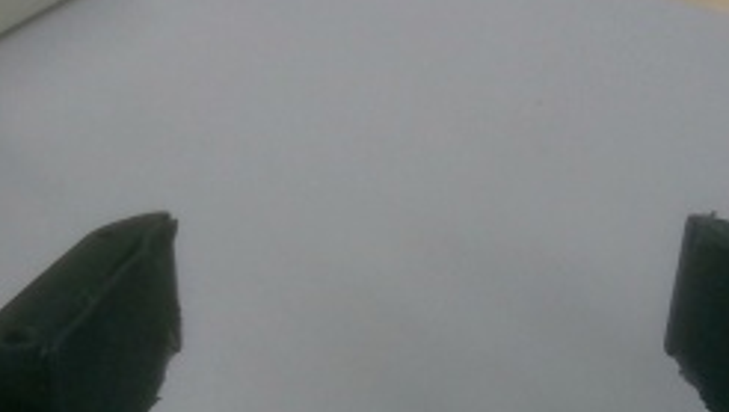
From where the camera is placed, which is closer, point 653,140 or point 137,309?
point 137,309

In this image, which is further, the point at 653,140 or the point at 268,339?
the point at 653,140

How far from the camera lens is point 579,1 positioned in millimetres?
362

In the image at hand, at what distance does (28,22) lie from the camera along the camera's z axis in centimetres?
36.4

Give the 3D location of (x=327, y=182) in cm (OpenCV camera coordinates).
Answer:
(-1.6, -1.0, 27.3)

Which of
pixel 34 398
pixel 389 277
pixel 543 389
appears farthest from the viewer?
pixel 389 277

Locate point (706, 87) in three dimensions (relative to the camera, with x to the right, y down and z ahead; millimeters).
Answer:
(163, -57, 306)

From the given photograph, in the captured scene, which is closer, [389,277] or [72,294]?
[72,294]

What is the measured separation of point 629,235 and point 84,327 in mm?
224

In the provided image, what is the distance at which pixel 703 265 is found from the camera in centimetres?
8.9

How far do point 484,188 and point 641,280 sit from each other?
7.0 centimetres

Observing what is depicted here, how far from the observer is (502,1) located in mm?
363

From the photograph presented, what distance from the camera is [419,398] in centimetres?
20.7

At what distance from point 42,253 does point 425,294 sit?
0.490ft

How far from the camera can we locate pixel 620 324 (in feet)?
0.73

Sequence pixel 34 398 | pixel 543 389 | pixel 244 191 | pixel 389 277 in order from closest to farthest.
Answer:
pixel 34 398 < pixel 543 389 < pixel 389 277 < pixel 244 191

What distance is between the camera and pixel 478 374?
212 millimetres

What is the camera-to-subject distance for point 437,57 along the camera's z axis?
329 mm

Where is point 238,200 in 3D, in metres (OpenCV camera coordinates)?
(-0.052, -0.003, 0.267)

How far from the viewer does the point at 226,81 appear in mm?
322

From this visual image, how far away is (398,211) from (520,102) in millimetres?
90

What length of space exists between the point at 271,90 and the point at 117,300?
25.2 cm

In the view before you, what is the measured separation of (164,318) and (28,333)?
0.02m
